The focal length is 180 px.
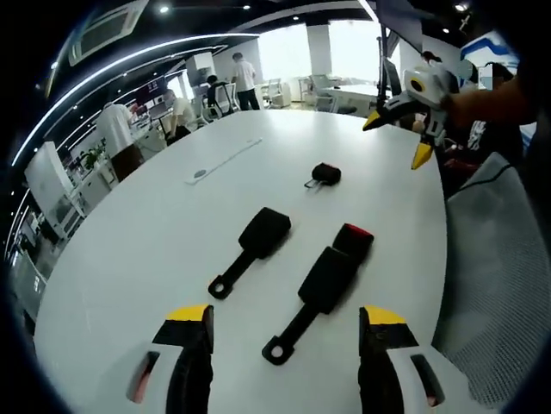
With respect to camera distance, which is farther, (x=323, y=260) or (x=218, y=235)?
(x=218, y=235)

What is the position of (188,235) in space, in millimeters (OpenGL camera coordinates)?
(-173, -27, -298)

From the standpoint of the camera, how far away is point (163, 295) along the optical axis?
0.217 metres

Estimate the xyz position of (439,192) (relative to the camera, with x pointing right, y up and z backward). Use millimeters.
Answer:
(363, 63, -307)

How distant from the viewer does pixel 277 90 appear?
143.26 inches

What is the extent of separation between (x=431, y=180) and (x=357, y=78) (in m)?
4.050

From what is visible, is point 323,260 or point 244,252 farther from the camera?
point 244,252

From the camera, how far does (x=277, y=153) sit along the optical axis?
1.546ft

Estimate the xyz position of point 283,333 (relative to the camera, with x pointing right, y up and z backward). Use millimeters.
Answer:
(0, -125, -174)

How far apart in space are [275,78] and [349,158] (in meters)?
4.542

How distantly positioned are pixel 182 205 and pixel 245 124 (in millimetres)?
529

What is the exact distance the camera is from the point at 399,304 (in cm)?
17.9

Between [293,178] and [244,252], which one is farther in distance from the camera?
[293,178]

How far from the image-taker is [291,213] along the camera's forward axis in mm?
308

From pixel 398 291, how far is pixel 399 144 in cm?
50.3

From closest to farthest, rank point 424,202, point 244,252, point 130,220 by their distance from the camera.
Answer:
point 244,252 → point 424,202 → point 130,220

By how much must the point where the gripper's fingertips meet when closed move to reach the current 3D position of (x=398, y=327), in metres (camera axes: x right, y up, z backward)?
(0.056, 0.003, 0.047)

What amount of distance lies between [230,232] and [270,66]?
4.998 m

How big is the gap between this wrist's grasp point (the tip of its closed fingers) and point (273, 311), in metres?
0.098

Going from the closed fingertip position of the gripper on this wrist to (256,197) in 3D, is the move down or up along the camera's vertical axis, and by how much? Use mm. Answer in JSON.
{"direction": "up", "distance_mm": 101}

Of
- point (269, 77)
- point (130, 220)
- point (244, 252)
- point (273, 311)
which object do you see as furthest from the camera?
point (269, 77)

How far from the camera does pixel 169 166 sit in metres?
0.530

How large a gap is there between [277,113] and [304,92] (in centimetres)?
381.0

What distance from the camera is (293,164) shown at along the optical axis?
0.418 metres

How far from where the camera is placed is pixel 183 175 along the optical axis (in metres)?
0.459

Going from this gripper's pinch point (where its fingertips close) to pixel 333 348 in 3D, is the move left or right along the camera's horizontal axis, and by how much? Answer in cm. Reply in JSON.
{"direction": "right", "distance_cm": 5.1}

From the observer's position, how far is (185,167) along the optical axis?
49.5 cm
